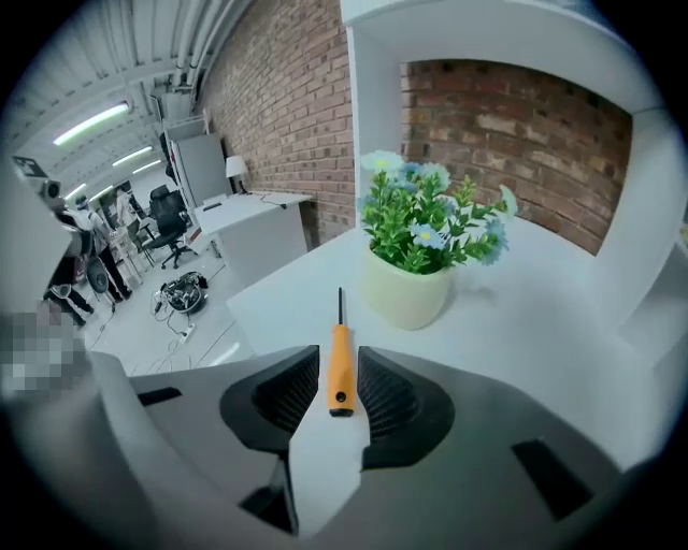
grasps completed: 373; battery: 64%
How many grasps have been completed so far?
373 grasps
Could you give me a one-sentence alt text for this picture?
A gripper reaches over a white surface with a screwdriver and a pot of blue flowers, with a brick wall and a workspace behind.
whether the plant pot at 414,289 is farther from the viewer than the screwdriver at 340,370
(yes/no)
yes
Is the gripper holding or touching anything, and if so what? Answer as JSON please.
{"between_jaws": true, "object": "screwdriver with an orange handle"}
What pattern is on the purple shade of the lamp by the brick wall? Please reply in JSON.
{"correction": "The lamp's shade is white, not purple, and no pattern can be made out on it."}
